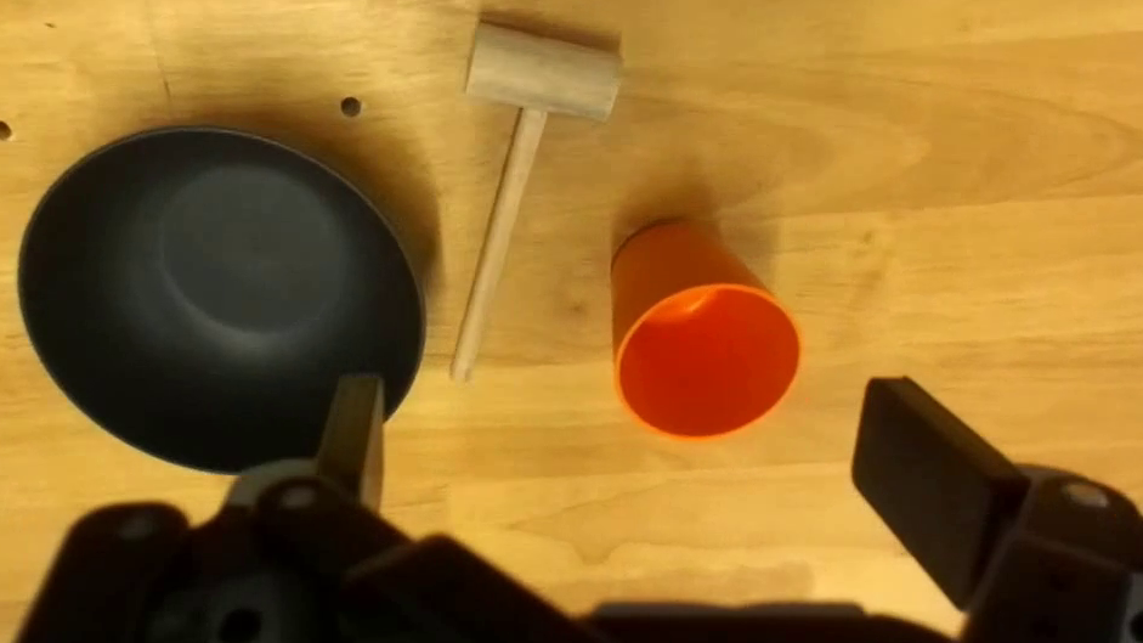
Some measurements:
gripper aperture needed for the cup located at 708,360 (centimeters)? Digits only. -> 10.1
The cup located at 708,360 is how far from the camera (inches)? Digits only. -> 16.8
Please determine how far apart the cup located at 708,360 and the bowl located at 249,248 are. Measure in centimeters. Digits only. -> 23.0
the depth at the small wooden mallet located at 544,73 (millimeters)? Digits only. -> 374
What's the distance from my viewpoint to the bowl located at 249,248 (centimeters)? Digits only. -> 44.0
